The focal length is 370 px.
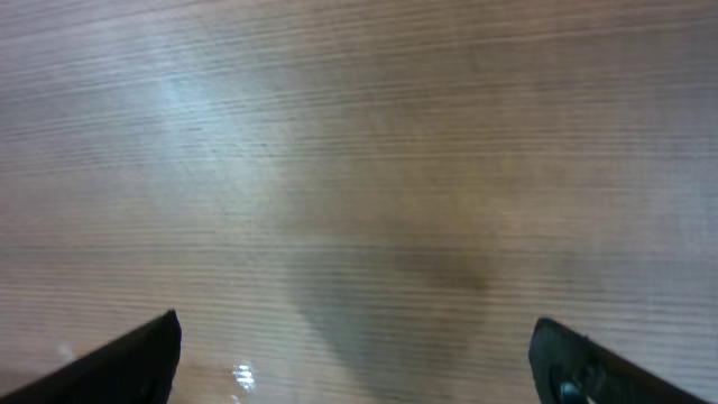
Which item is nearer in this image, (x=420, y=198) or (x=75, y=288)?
(x=420, y=198)

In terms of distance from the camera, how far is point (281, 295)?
0.128 m

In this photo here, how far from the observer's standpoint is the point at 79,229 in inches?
5.60

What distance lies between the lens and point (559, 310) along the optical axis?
10.9 cm

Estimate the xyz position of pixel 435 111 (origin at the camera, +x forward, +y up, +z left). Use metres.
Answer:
(0.107, 0.026, -0.024)

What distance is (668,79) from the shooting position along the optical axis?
94 mm

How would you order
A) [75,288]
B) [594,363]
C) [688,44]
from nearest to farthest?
1. [594,363]
2. [688,44]
3. [75,288]

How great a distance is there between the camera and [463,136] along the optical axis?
0.106 metres

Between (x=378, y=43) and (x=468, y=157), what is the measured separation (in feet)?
0.141

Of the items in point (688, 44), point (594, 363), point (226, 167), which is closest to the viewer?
point (594, 363)

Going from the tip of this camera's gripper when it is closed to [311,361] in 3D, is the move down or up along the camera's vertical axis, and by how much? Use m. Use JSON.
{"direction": "down", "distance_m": 0.023}

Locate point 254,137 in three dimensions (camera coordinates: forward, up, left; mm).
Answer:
(120, 21, 34)

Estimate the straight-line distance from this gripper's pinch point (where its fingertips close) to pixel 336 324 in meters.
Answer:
0.033

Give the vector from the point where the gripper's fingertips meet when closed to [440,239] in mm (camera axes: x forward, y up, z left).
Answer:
(18, 23, -27)

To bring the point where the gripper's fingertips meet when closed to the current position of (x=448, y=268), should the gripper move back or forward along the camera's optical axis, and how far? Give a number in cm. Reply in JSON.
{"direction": "forward", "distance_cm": 1.9}

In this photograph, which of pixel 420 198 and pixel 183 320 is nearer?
pixel 420 198

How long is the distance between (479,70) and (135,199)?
0.415 ft

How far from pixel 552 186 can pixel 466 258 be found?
32 millimetres

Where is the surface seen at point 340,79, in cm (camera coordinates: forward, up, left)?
(11.1, 3.7, 0.5)

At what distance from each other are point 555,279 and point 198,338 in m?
0.128

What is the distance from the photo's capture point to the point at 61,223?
144 millimetres

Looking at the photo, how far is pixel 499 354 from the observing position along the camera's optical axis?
0.379ft

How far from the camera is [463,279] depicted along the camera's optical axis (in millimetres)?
114

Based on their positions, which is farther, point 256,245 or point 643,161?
point 256,245

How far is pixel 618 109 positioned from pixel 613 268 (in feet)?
0.148

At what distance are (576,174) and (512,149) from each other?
0.062ft

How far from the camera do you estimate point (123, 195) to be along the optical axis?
13.5 centimetres
